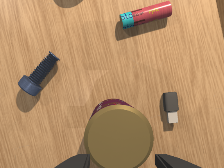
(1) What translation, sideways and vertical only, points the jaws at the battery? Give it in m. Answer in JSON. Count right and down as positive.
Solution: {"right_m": 0.043, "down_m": -0.156}
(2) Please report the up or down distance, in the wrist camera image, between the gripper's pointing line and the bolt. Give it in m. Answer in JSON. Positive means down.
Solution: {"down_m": -0.074}
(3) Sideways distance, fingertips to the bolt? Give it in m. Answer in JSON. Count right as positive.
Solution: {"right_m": -0.106}
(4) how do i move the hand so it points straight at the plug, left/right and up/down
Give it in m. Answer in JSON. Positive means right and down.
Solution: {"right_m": 0.081, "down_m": -0.030}
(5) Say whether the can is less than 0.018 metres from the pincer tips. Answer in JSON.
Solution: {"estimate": false}
